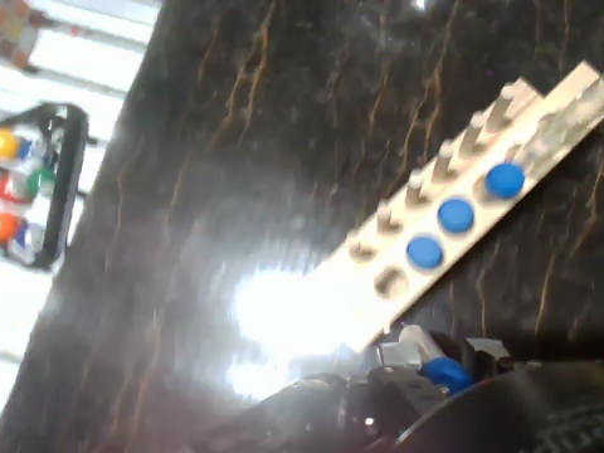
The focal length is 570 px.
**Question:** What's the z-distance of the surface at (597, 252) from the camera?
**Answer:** about 38cm

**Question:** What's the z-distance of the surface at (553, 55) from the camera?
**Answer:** about 39cm

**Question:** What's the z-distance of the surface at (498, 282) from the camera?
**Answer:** about 39cm

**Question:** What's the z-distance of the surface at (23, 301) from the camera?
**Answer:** about 45cm

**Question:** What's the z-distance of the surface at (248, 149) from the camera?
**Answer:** about 42cm

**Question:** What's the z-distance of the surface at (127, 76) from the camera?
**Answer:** about 44cm

